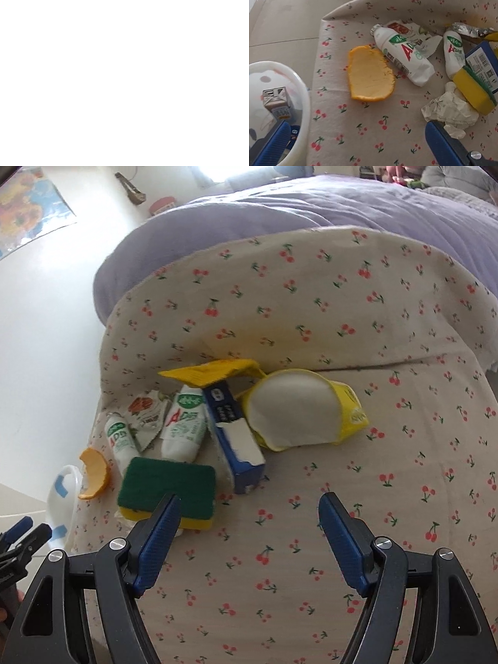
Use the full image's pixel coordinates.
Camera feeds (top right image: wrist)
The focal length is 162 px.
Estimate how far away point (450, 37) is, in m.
0.258
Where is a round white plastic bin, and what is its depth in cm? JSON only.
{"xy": [259, 114], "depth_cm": 31.5}
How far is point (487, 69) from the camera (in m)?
0.218
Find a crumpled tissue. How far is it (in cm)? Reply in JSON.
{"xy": [449, 108], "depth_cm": 17.7}
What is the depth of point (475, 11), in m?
0.226
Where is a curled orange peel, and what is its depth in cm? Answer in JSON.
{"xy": [371, 77], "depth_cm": 21.1}
